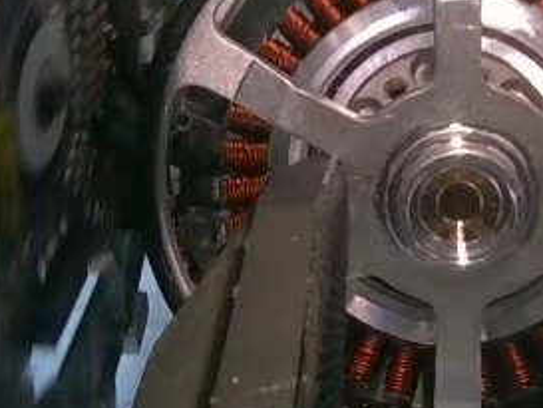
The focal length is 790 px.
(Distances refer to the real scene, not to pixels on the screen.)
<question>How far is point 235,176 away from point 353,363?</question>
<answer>approx. 1.2 in</answer>
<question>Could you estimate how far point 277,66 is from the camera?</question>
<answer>approx. 4.1 in</answer>
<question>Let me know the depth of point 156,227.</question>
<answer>approx. 4.2 in</answer>
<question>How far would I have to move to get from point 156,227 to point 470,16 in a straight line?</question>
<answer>approx. 1.9 in</answer>
